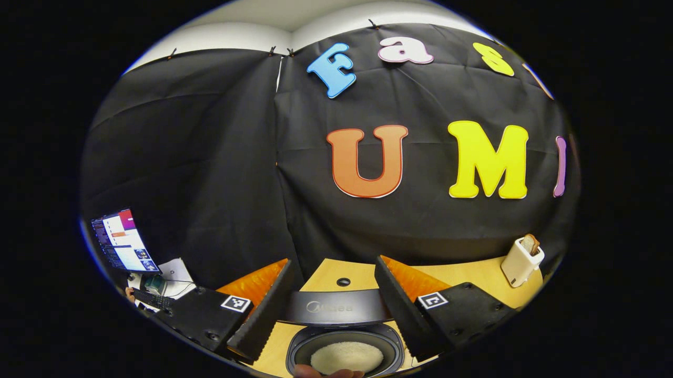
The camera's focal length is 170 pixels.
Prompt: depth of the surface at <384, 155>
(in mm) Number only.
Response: 554

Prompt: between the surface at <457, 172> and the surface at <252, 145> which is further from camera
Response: surface at <252, 145>

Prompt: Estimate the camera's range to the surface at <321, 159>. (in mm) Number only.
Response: 672

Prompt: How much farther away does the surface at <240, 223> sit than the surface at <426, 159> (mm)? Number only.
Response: 180

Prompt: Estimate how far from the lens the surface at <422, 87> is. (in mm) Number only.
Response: 398

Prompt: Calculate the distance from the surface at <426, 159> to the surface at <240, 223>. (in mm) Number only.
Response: 805

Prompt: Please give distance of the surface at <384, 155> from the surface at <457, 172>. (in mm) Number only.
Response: 263

